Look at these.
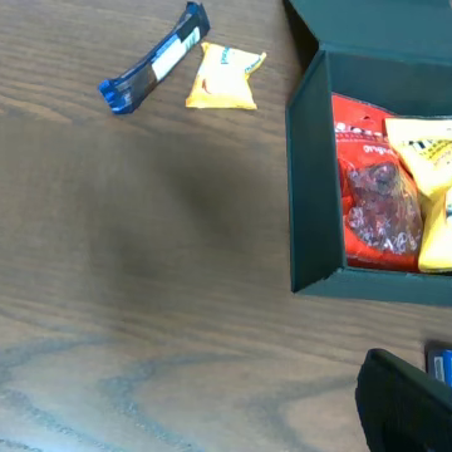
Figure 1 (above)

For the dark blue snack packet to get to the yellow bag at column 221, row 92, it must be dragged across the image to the right.
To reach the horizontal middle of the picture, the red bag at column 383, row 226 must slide left.
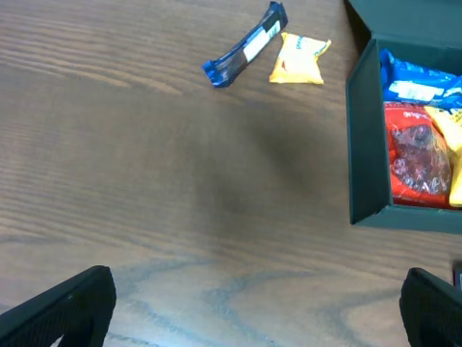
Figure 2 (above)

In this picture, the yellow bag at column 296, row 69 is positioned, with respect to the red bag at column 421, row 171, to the left.
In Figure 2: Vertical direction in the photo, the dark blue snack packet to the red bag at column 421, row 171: down.
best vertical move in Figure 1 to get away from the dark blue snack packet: down
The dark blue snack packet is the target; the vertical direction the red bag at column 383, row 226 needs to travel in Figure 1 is up.
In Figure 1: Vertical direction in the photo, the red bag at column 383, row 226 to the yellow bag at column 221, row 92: up.
